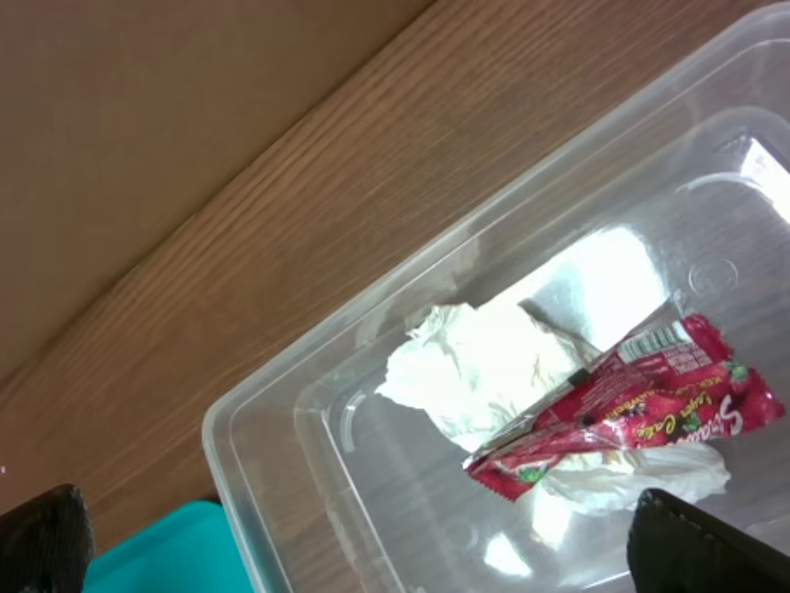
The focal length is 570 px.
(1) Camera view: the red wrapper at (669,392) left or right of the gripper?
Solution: right
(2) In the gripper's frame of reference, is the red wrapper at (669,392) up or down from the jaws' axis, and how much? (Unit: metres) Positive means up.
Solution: -0.064
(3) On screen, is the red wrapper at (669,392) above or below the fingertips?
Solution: above
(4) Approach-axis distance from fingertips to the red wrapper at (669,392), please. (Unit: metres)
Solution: 0.140
